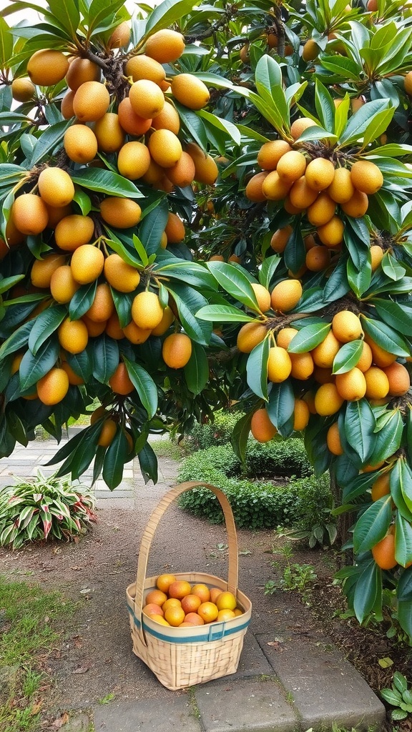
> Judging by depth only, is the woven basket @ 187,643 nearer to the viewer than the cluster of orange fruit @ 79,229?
No
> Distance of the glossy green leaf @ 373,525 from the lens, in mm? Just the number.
1052
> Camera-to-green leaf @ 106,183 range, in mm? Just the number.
901
